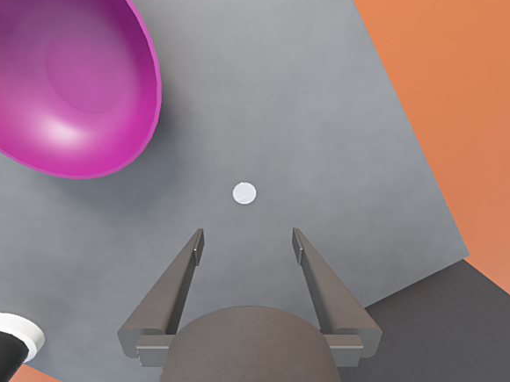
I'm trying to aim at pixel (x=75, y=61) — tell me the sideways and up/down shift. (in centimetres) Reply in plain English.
Roughly 14.9cm to the left and 12.4cm up.

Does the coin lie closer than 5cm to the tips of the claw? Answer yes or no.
No

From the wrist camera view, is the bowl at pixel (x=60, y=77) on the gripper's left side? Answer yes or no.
Yes

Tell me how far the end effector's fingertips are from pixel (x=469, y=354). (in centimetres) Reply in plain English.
Something like 34.9cm.

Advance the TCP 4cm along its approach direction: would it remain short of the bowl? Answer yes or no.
Yes

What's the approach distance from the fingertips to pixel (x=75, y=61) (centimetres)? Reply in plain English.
That'd be 8.2cm.

